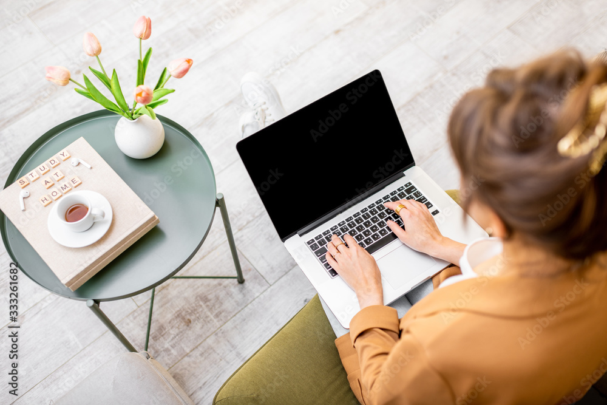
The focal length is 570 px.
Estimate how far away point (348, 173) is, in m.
1.292
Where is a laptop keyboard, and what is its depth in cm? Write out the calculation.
Pixel: (369, 224)
Edge pixels: (314, 254), (422, 195)
Size in pixels = sqrt((422 - 314)^2 + (254 - 195)^2) = 123 px
True size: about 27.9 cm
Distance from the camera = focal length * true size / size in pixels = 570 * 27.9 / 123 = 129.3 cm
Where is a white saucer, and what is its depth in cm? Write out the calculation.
Pixel: (87, 234)
Edge pixels: (53, 238), (111, 208)
Size in pixels = sqrt((111 - 53)^2 + (238 - 208)^2) = 65 px
True size: about 13.9 cm
Distance from the camera = focal length * true size / size in pixels = 570 * 13.9 / 65 = 121.9 cm
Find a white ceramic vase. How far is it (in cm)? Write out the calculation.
Pixel: (139, 136)
Edge pixels: (114, 136), (164, 137)
Size in pixels = sqrt((164 - 114)^2 + (137 - 136)^2) = 50 px
True size: about 11.4 cm
Distance from the camera = focal length * true size / size in pixels = 570 * 11.4 / 50 = 130.0 cm
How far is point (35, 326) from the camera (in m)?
1.590
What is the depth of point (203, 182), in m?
1.358
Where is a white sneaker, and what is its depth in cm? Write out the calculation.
Pixel: (262, 97)
Edge pixels: (244, 74), (279, 119)
Size in pixels = sqrt((279 - 244)^2 + (119 - 74)^2) = 57 px
True size: about 16.7 cm
Distance from the camera = focal length * true size / size in pixels = 570 * 16.7 / 57 = 167.0 cm
